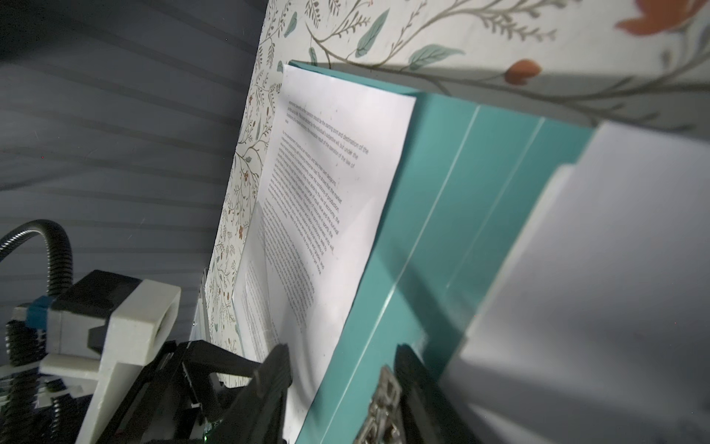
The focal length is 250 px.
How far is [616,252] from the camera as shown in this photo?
0.220 feet

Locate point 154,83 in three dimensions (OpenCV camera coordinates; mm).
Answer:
(-272, -182, 361)

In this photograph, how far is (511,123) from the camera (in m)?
0.09

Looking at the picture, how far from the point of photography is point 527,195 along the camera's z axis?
85 mm

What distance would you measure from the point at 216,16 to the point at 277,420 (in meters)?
0.45

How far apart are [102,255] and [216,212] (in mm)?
208

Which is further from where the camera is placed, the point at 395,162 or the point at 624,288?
the point at 395,162

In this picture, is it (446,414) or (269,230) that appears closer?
(446,414)

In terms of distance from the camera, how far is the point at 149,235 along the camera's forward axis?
484mm

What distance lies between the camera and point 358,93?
162mm

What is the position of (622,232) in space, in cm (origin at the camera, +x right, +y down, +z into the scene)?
(7.5, 0.4, 6.7)

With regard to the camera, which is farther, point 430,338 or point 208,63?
point 208,63

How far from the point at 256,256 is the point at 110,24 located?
33.1 centimetres

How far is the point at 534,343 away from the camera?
0.08m

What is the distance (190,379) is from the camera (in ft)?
0.62

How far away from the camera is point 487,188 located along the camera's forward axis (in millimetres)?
95

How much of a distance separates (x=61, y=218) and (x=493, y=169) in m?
0.60

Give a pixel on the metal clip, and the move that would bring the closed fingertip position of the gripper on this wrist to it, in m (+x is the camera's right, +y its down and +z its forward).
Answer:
(384, 396), offset (0.017, 0.012, -0.003)
